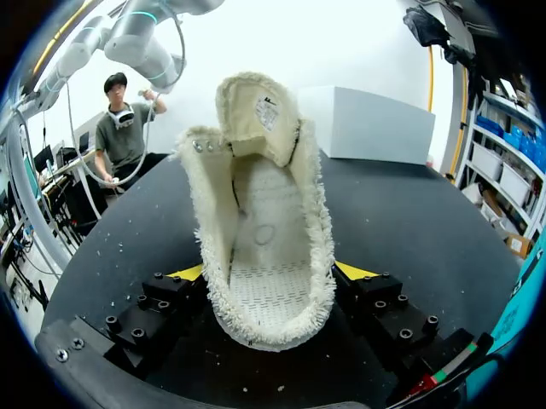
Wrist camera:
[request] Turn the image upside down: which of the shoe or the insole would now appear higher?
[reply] The insole
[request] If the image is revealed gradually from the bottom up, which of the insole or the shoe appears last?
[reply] The shoe
